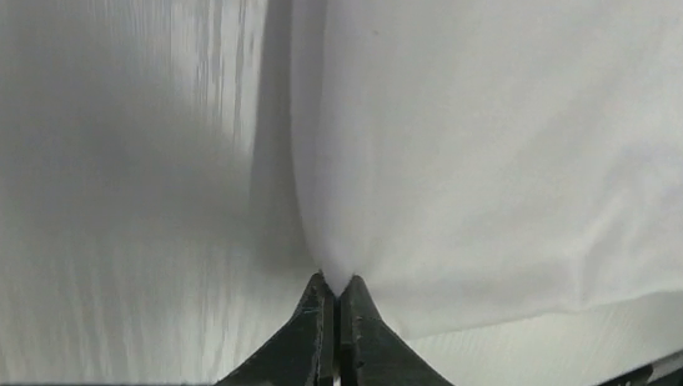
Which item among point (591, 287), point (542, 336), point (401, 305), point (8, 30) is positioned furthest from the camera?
point (542, 336)

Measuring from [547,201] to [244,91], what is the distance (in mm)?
111

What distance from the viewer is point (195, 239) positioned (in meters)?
0.133

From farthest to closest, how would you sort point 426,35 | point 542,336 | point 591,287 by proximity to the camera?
point 542,336 > point 591,287 > point 426,35

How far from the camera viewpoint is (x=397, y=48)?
0.129 meters

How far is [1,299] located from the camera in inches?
4.58

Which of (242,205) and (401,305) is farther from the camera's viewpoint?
(401,305)

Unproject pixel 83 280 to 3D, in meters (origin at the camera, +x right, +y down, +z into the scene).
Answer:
(-0.060, 0.020, 0.123)

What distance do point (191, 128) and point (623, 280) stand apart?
184mm

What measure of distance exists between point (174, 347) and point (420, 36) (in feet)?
0.342

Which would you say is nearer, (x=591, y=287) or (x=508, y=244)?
(x=508, y=244)

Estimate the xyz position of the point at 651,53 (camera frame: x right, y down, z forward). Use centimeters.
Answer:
(10.0, -4.5, 17.5)

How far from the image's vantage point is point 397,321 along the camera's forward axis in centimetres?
16.9

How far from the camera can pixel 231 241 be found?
0.453 ft

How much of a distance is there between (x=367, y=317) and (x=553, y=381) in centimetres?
21.8

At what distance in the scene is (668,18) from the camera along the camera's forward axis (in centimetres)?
17.1

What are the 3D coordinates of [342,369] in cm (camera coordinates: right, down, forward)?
(0.0, 2.8, 8.5)

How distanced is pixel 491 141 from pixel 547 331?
0.132 m

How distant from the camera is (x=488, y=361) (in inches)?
9.20

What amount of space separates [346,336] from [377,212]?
0.056 meters

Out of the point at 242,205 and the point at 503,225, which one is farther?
the point at 503,225

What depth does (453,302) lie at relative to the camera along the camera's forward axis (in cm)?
17.8

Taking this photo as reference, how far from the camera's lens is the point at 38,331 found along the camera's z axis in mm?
124
